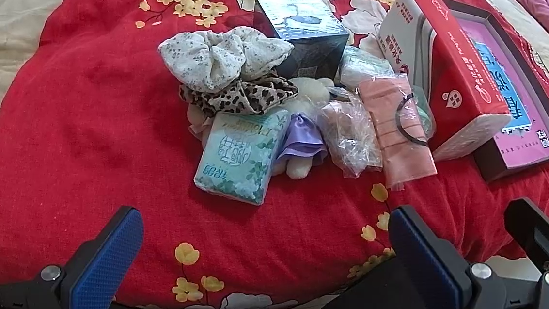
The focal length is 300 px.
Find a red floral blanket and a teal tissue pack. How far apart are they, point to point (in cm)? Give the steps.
Red floral blanket: pixel (89, 134), depth ≈ 23.8 cm
Teal tissue pack: pixel (243, 145), depth ≈ 21.2 cm
Gap in the image plane ≈ 14.6 cm
Depth gap = 23.8 − 21.2 = 2.6 cm
Total distance = √(gap in the image plane² + depth gap²) = √(14.6² + 2.6²) = 14.8 cm
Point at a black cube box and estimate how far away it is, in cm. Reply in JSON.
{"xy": [305, 20], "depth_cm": 27.3}
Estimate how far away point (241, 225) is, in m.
0.221
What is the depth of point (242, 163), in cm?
20.9
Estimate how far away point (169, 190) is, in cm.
22.5
